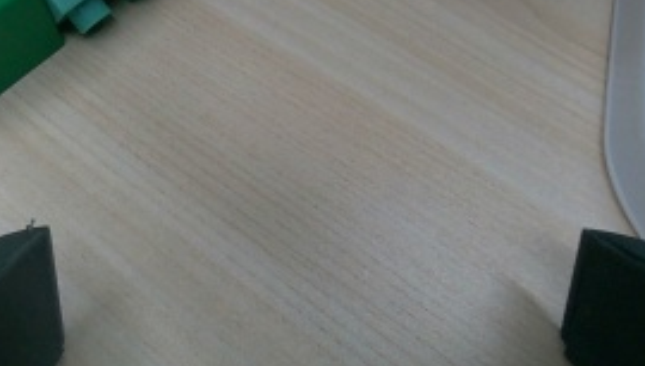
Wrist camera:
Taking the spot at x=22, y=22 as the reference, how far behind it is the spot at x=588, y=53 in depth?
1.1 inches.

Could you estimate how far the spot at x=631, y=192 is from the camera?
4.5 inches.

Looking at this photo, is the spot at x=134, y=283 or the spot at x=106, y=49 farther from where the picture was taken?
The spot at x=106, y=49.

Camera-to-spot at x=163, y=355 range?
3.6 inches.

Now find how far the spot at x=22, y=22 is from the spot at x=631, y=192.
5.3 inches.

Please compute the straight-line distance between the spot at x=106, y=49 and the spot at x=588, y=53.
4.7 inches.

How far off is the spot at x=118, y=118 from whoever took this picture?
4.6 inches.

